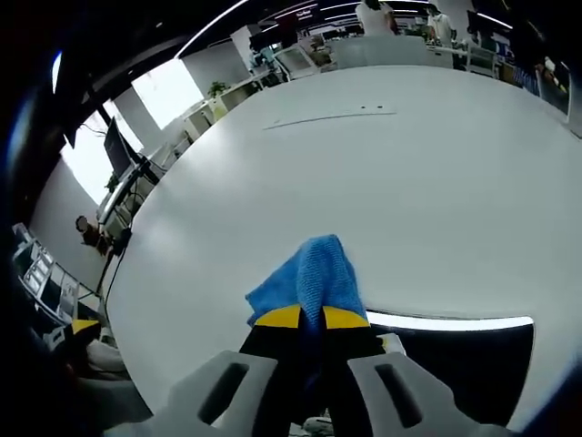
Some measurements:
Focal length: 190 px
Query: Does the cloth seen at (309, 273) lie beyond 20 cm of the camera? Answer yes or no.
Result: No.
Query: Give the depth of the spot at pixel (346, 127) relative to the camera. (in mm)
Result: 299 mm from the camera.
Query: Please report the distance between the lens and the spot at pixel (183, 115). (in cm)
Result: Approximately 330.4 cm.
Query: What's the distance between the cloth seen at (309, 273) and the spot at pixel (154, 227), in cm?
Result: approx 41.9 cm
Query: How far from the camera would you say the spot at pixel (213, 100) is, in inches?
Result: Maybe 104.9 in.
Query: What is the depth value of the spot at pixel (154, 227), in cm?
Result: It's about 35.0 cm away.
